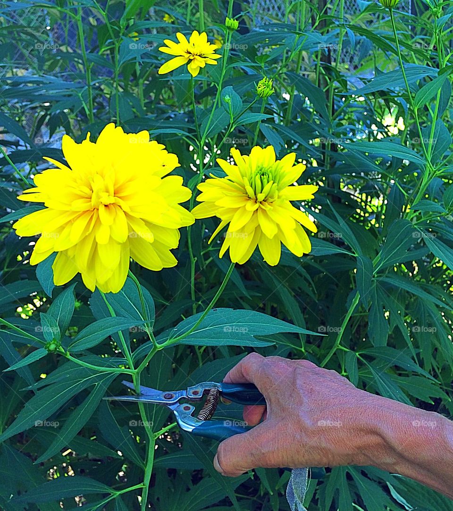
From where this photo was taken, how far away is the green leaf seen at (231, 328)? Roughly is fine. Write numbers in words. Twenty-four inches
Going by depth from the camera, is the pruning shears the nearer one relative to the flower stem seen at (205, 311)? No
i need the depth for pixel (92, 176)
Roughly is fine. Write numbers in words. Twenty inches
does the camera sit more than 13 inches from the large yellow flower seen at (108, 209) Yes
